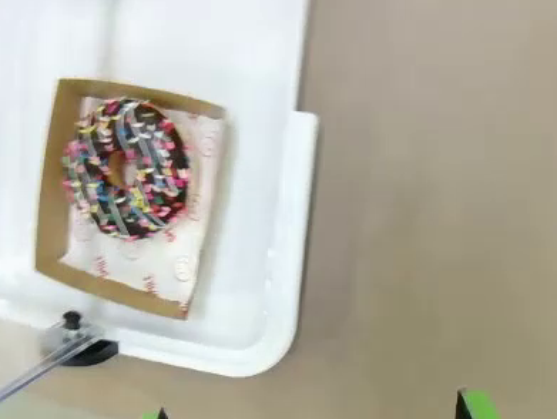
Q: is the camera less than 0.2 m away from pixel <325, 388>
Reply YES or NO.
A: NO
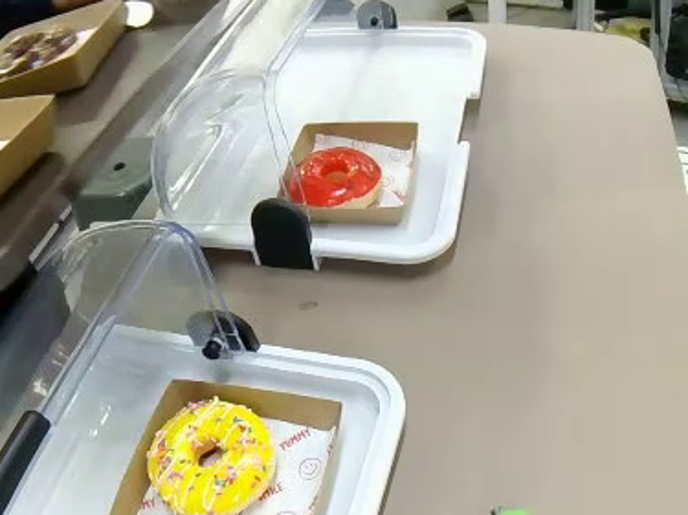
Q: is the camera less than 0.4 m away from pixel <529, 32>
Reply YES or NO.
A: NO
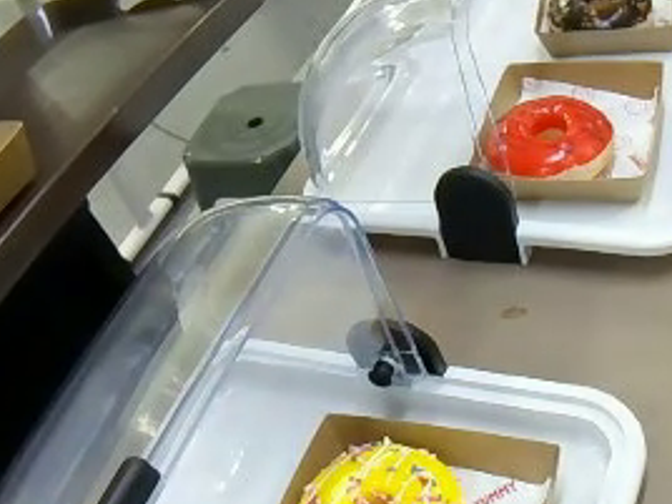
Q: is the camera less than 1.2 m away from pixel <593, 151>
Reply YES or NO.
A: YES
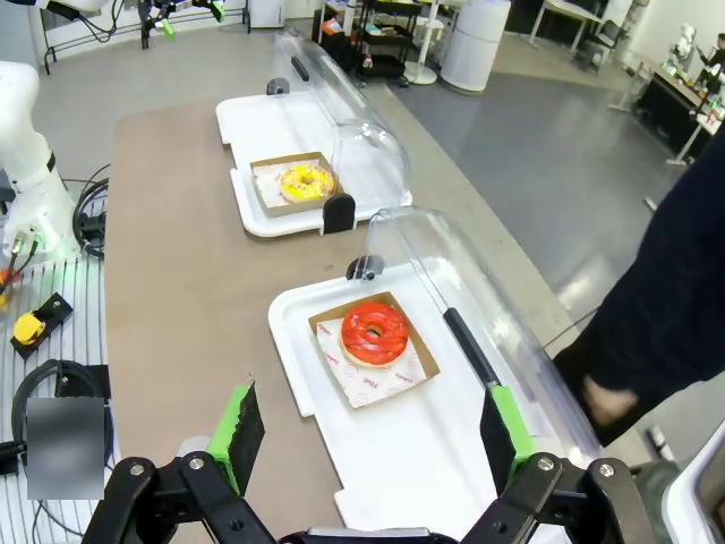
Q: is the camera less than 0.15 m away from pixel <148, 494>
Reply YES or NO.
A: YES
